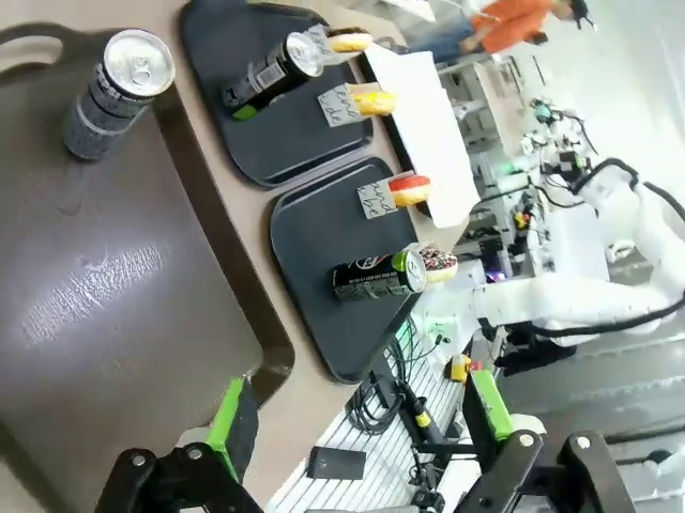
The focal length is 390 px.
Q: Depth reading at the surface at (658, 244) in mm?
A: 744 mm.
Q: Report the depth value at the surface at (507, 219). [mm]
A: 2506 mm.
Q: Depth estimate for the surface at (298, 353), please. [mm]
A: 434 mm.
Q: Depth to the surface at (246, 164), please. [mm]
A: 415 mm.
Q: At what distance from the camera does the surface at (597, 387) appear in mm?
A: 2743 mm.
